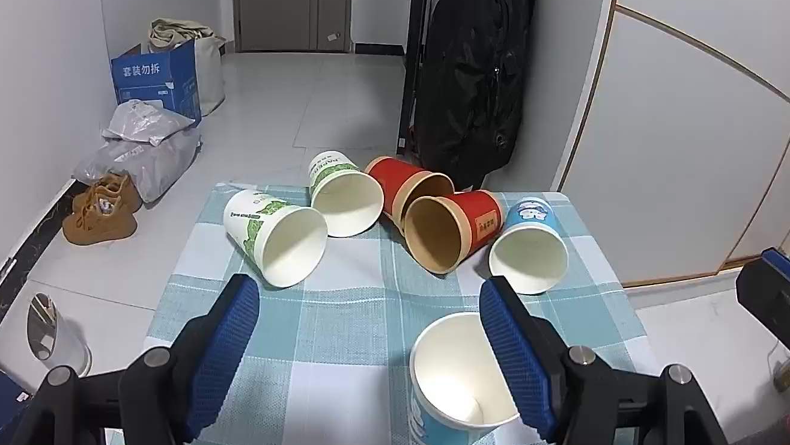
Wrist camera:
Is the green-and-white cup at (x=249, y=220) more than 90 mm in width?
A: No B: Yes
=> A
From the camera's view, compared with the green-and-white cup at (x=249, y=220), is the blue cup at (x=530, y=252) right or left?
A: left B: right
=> B
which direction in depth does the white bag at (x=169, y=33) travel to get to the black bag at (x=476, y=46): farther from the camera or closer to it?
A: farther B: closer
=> B
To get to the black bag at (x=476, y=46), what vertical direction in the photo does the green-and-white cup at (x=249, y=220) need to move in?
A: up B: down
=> A
